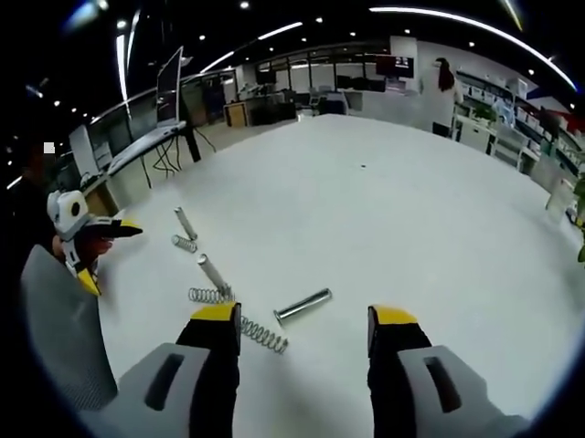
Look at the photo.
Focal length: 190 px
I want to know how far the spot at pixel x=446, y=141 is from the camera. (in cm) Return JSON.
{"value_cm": 59.7}
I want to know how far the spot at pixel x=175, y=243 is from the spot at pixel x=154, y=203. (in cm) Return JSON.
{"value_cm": 22.2}
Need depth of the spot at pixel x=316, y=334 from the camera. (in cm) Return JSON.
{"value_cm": 15.5}
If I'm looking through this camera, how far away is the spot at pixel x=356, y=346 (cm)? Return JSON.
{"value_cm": 14.2}
